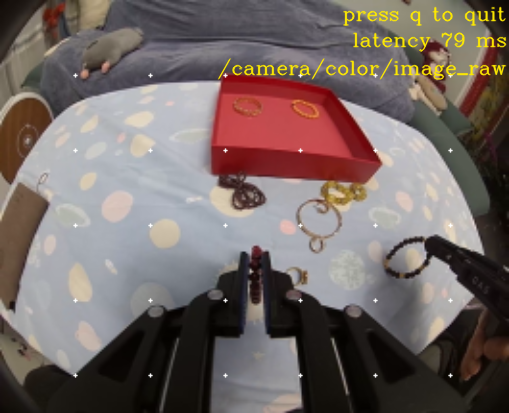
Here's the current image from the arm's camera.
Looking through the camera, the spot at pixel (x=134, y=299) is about 15.1 centimeters away.
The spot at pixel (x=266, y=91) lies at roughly 36.6 centimeters from the camera.
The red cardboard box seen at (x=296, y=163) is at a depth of 23.6 centimeters.
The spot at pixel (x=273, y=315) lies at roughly 7.0 centimeters from the camera.
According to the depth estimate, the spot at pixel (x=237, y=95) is 36.5 centimeters from the camera.
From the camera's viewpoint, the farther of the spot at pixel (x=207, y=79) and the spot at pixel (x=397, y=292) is the spot at pixel (x=207, y=79).
